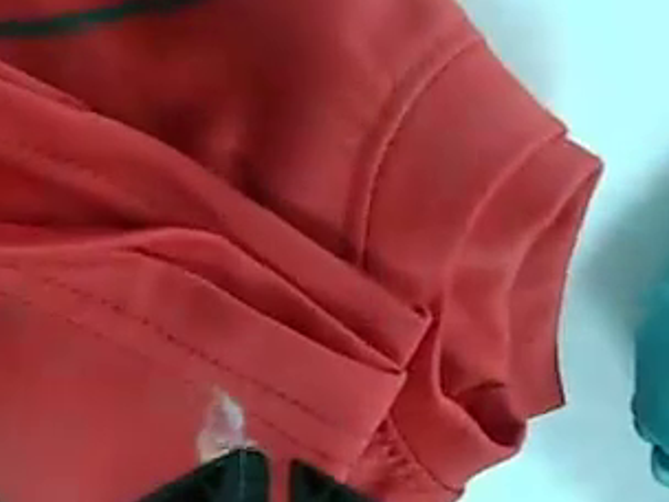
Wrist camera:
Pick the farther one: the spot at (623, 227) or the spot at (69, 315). The spot at (623, 227)
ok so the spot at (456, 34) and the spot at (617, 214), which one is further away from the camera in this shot The spot at (617, 214)
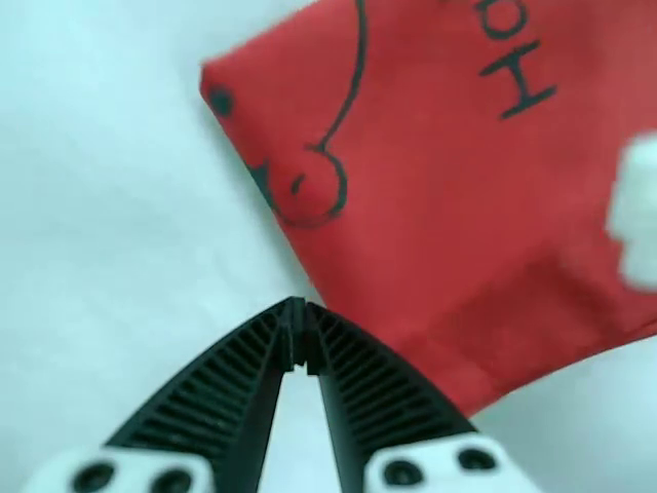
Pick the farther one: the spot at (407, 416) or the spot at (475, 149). The spot at (475, 149)
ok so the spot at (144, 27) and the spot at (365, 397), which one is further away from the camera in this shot The spot at (144, 27)
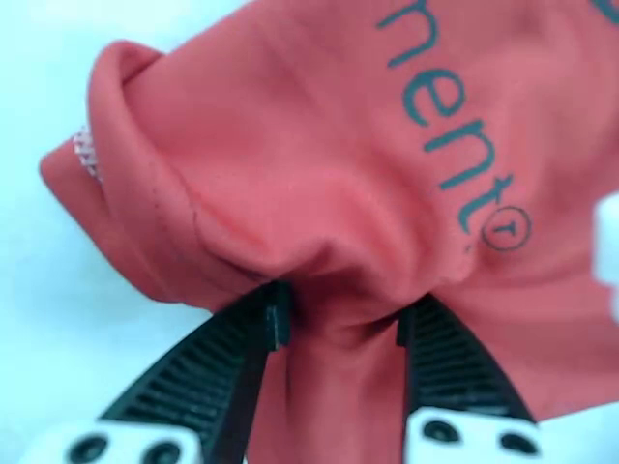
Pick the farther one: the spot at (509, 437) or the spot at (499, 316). The spot at (499, 316)
